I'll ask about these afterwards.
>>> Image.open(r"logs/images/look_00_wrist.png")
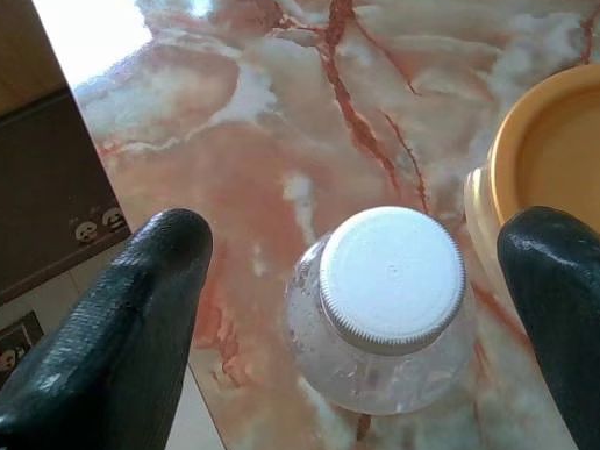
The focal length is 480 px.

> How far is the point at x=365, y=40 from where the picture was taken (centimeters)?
28.5 centimetres.
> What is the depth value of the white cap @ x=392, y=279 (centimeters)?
9.5 centimetres.
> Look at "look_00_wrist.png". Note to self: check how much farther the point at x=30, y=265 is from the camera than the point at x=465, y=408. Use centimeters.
75.5 centimetres.
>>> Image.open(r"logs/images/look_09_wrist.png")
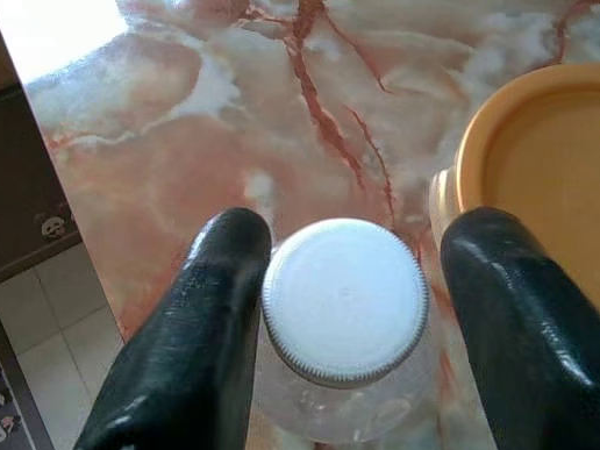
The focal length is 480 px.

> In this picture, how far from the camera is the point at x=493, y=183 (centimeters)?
17.4 centimetres.
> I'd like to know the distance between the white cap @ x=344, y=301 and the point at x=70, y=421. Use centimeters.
92.3 centimetres.
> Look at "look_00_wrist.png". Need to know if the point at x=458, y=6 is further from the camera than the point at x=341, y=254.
Yes.
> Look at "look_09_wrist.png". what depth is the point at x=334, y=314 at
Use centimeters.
9.2 centimetres.
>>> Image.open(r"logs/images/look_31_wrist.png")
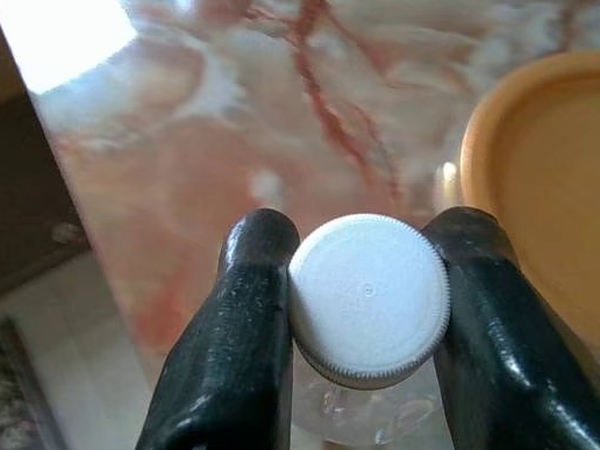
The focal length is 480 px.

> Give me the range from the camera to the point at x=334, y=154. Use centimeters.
24.1 centimetres.
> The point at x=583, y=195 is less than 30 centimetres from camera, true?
Yes.
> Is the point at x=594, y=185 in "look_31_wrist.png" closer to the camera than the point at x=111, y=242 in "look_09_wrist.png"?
Yes.
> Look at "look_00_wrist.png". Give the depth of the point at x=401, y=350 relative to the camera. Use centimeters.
9.2 centimetres.
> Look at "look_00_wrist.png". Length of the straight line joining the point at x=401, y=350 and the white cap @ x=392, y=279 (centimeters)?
1.4 centimetres.
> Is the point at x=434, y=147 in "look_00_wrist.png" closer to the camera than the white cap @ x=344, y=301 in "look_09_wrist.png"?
No.
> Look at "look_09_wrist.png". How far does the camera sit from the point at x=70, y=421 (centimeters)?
85.2 centimetres.
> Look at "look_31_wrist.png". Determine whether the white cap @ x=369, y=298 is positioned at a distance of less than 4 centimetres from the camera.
No.
